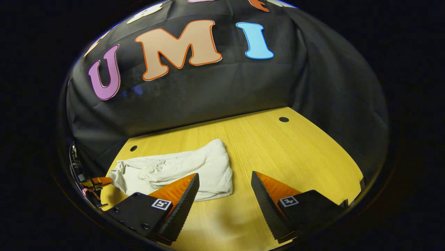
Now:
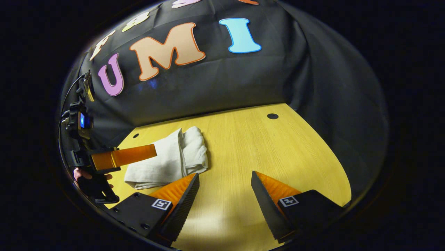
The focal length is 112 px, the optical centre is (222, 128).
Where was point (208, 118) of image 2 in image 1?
[220, 125]
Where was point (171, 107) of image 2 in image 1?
[178, 114]
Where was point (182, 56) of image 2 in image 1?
[198, 55]
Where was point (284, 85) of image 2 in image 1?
[288, 90]
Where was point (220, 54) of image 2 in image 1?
[237, 58]
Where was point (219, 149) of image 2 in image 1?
[252, 155]
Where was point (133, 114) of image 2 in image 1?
[128, 122]
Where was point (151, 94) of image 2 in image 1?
[154, 98]
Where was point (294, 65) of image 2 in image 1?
[297, 72]
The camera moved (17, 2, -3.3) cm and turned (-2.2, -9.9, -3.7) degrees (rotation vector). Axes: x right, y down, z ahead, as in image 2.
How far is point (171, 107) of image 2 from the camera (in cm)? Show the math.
Match in image 1: (178, 114)
Lens distortion: too large to triangulate
Estimated depth ≈ 57.7 cm
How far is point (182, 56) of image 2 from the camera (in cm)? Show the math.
Match in image 1: (198, 55)
Lens distortion: too large to triangulate
Estimated depth ≈ 39.8 cm
